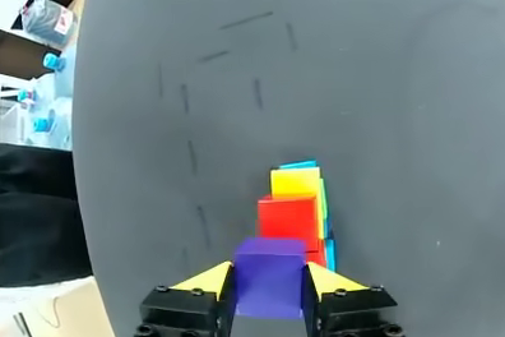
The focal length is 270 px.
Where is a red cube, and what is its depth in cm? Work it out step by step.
Pixel: (287, 216)
Opposite edges: (259, 223), (316, 223)
Apparent size = 316 − 259 = 57 px
Actual size ≈ 3.1 cm
Distance from the camera = focal length × actual size ÷ apparent size = 270 × 3.1 ÷ 57 = 14.7 cm
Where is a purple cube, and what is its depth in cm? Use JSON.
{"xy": [268, 263], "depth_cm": 10.1}
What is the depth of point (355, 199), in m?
0.25
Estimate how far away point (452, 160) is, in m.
0.22
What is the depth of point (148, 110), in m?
0.30
